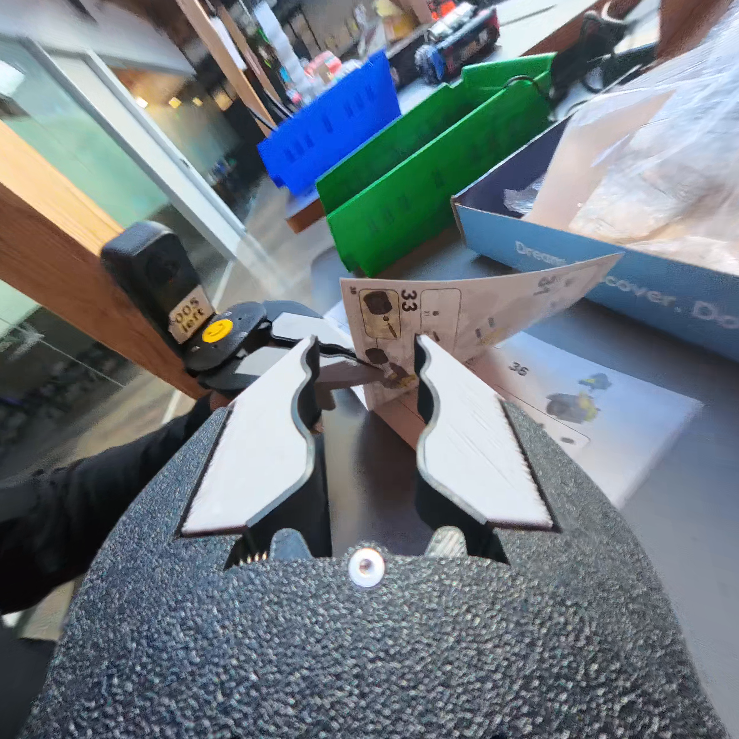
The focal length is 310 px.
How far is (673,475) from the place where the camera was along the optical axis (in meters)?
0.156

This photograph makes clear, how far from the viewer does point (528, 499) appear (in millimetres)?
67

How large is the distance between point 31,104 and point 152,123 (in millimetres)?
1554

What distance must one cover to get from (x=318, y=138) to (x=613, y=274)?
61.6 cm

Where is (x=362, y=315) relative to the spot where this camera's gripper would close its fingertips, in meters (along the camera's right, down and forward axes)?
(-0.003, -0.014, 0.005)

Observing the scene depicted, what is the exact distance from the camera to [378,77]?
1.813ft

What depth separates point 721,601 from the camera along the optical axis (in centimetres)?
12.6

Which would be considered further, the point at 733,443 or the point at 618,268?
the point at 618,268

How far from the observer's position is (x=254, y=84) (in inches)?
179.72

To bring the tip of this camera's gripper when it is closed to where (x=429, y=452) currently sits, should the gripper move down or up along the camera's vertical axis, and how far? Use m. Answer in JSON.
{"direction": "down", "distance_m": 0.035}

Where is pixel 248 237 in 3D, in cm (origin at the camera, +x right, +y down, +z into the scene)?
(-178.7, -194.6, 457.6)

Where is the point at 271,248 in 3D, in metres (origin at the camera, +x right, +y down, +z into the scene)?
(-1.146, -1.406, 3.614)

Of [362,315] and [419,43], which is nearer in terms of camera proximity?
[362,315]

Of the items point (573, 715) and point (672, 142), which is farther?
point (672, 142)

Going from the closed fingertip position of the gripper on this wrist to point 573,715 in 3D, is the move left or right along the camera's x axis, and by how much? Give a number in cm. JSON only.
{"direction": "right", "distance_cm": 2.5}

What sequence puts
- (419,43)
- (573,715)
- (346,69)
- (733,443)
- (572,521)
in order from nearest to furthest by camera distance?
(573,715)
(572,521)
(733,443)
(419,43)
(346,69)

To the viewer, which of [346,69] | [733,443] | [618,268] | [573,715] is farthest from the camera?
[346,69]

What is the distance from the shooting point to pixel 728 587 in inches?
5.01

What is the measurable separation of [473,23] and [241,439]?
0.817m

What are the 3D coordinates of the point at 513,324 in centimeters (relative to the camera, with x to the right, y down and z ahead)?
(8.0, -2.5, 17.2)

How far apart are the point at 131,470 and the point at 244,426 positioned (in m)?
0.320

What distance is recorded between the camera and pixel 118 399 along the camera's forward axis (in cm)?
291.3

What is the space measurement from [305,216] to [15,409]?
440.3 cm

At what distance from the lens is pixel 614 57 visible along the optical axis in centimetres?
32.7

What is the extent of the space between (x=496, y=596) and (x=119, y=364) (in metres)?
4.254

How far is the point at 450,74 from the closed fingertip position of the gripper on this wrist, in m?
0.727

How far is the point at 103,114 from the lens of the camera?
3127mm
